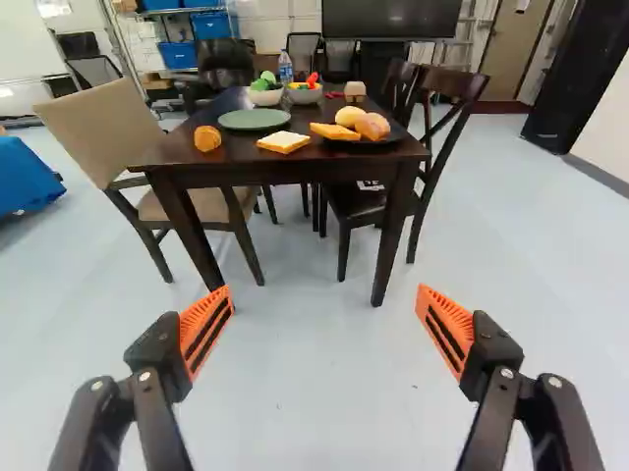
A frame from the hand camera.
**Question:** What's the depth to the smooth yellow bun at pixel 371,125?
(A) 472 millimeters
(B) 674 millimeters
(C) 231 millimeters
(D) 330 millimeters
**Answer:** B

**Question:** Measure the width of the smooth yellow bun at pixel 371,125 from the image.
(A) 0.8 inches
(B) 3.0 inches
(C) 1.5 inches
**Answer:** B

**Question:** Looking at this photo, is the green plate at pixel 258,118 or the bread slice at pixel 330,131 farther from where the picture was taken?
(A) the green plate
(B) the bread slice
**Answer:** A

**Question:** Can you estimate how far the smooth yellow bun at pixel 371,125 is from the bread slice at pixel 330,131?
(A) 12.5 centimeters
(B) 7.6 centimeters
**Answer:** A

